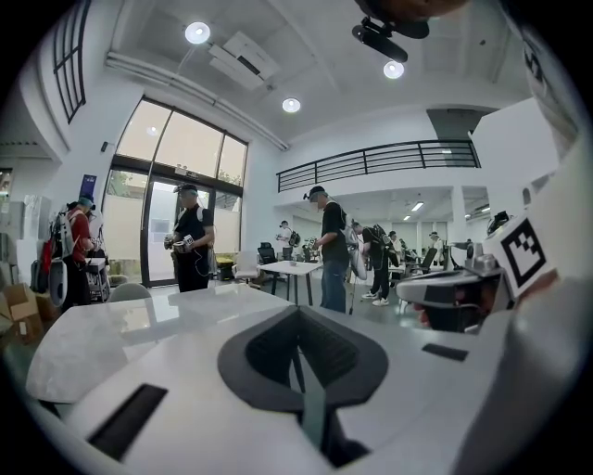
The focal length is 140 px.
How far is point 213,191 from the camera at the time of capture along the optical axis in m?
3.447

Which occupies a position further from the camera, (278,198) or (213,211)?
(278,198)

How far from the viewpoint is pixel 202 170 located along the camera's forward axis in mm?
3110

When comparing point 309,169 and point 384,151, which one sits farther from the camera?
point 309,169

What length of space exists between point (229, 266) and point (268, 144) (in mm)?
4571

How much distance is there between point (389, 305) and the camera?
2048 mm

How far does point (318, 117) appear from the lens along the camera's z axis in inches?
147.09

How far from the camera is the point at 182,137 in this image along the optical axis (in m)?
2.527

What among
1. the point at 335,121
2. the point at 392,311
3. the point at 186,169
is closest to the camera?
the point at 392,311

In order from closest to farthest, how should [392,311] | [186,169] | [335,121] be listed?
[392,311]
[186,169]
[335,121]

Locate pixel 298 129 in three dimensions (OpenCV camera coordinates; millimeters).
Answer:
(93, -3932, 4335)

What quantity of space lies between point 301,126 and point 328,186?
2569 mm

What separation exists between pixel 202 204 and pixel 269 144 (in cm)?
342.4

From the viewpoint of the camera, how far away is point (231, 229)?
3.955m

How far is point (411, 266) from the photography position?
2.241m

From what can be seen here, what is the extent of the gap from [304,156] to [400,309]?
5.079m

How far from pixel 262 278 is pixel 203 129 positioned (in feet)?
14.943

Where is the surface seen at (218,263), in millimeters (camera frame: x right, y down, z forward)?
(-2039, 662, 3355)

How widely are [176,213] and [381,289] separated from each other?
4758mm

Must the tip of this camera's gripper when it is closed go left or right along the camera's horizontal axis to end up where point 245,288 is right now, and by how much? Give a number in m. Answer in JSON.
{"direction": "left", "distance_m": 0.394}

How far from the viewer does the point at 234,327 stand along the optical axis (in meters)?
0.502

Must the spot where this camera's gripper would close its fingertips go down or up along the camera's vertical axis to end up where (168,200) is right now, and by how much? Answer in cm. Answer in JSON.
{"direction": "up", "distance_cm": 91.8}

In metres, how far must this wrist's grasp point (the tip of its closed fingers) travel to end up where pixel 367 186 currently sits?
3.890

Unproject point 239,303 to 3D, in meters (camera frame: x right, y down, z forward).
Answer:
(-0.327, 0.382, 0.732)

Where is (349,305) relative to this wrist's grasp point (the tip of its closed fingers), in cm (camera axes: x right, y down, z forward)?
(93.0, 114.0, 211.8)

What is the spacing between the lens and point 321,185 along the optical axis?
157.53 inches

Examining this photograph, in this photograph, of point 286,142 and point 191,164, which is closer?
point 191,164
